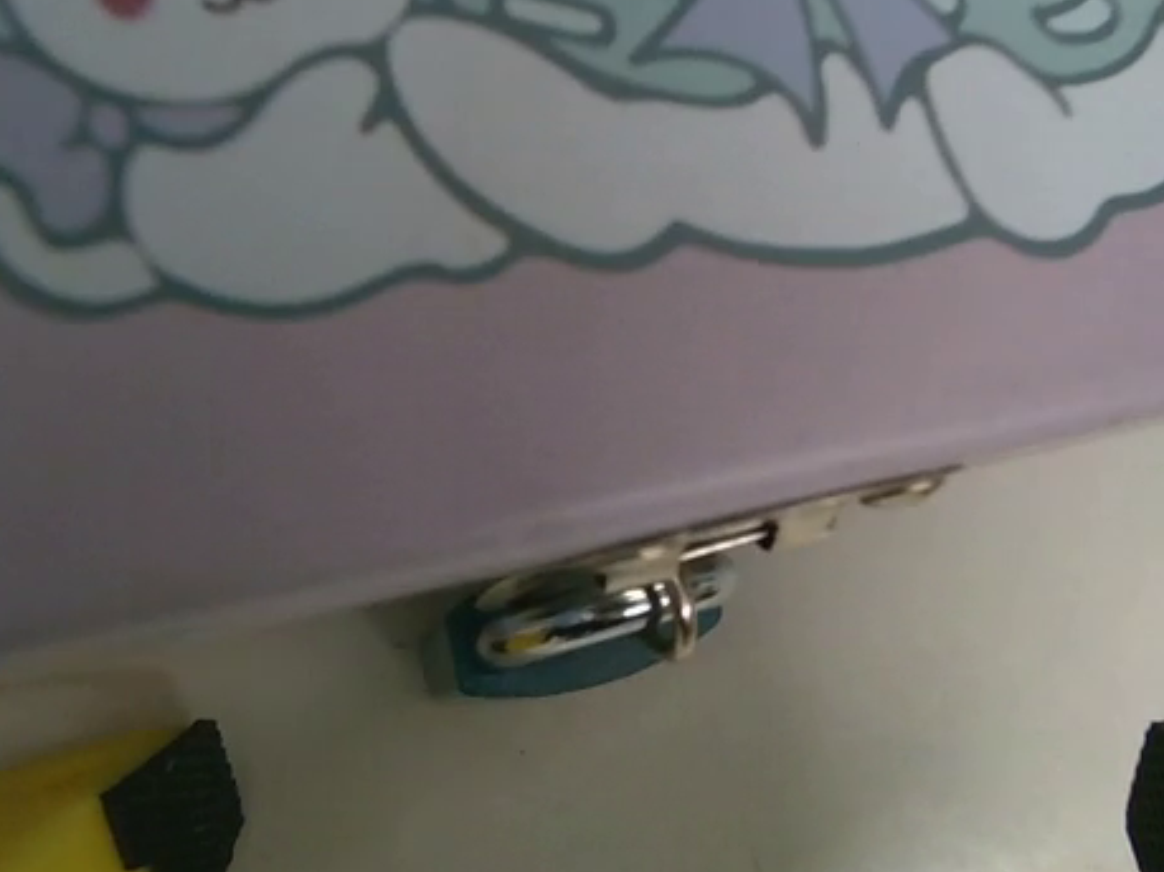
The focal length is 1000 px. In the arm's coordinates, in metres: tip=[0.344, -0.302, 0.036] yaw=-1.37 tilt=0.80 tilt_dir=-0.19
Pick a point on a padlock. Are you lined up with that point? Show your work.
Padlock: at (582, 647)
Going straight down, the gripper lands at: (619, 763)
Offset right in the image ≈ -0.007 m
Offset up in the image ≈ 0.012 m
Image right, in the arm's axes = (cos(yaw), sin(yaw)) = (cos(-1.37), sin(-1.37)) = (0.199, -0.980)
Image up, in the arm's axes = (-sin(yaw), cos(yaw)) = (0.980, 0.199)
Move = offset right · image right + offset up · image up = -0.007 · (0.199, -0.980) + 0.012 · (0.980, 0.199) = (0.010, 0.009) m
New position = tip + move = (0.344, -0.302) + (0.010, 0.009) = (0.354, -0.293) m
Distance to move = √(0.010² + 0.009²) = 0.013 m
Lined up (within 0.02 m)? 0.013 < 0.02, so yes
